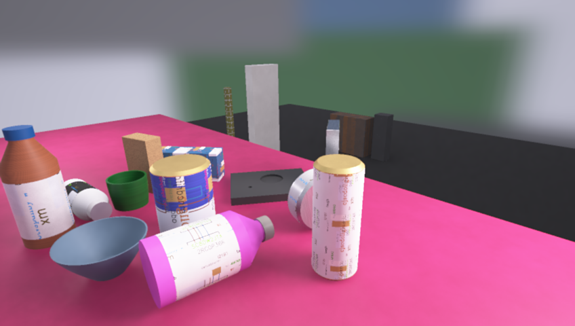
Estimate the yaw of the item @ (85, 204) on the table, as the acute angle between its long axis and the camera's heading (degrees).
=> 51
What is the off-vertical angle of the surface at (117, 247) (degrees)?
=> 37
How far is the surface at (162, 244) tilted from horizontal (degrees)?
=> 16
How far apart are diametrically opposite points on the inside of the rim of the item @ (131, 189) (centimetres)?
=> 6
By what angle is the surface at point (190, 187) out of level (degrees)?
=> 90
